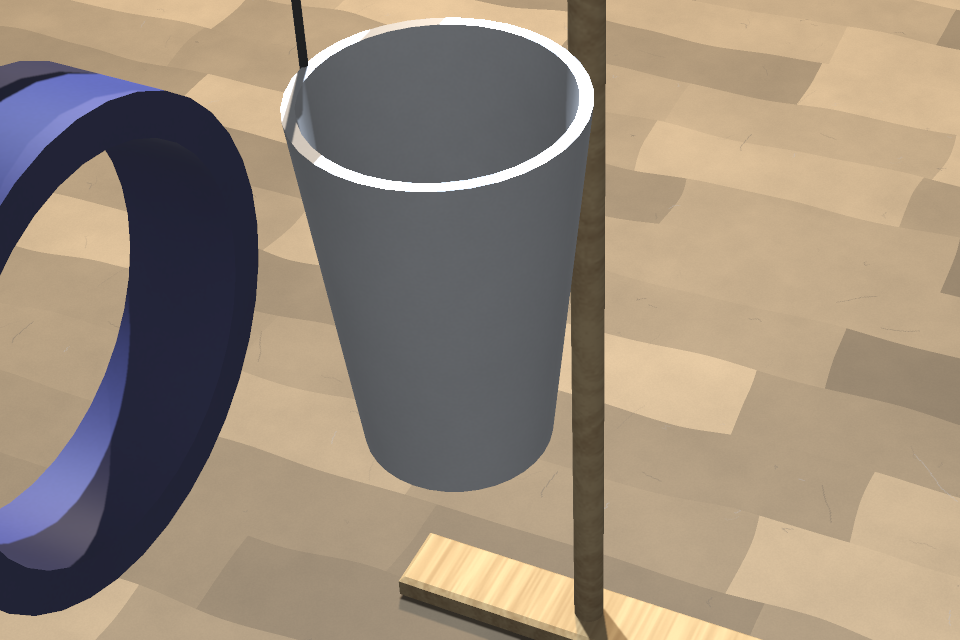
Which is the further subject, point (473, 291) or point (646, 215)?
point (646, 215)

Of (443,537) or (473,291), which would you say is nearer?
(473,291)

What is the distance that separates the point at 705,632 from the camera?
0.720 m

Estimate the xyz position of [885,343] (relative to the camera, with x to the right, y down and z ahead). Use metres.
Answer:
(0.196, 0.011, 0.866)

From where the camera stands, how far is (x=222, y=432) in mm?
838

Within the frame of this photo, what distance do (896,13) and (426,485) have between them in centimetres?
76.0

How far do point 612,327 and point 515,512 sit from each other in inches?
5.24

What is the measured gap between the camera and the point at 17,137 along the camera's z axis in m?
0.274

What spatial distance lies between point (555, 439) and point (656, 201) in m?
0.190

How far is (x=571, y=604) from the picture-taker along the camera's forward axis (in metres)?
0.734

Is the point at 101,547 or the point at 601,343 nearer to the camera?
the point at 101,547

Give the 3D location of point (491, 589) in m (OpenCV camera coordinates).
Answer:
(0.005, 0.112, 0.742)

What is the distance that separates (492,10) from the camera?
1.119 meters

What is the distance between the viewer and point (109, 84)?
0.293m

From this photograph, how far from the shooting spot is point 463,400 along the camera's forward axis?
0.400 metres

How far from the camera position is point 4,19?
1.136 meters

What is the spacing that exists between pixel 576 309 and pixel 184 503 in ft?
0.858
